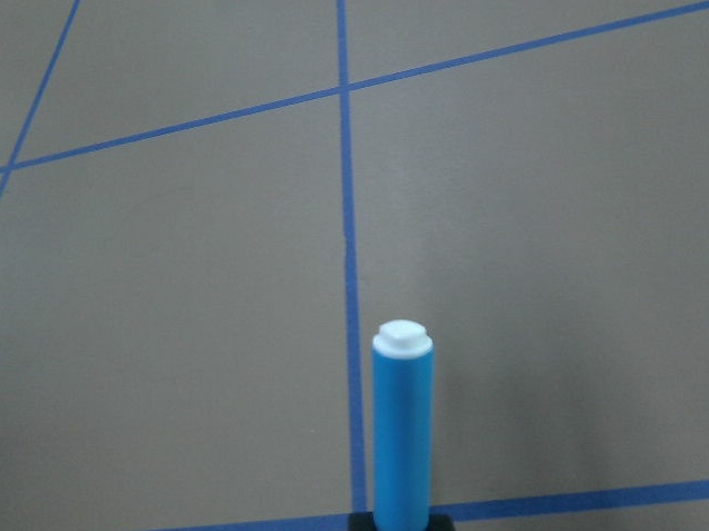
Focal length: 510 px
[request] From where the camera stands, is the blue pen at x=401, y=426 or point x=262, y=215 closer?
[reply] the blue pen at x=401, y=426
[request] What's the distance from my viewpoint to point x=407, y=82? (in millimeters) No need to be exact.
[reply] approx. 511 millimeters
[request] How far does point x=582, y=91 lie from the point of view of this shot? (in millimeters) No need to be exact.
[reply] approx. 455 millimeters
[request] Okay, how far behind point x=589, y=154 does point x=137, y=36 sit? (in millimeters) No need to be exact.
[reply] approx. 247 millimeters
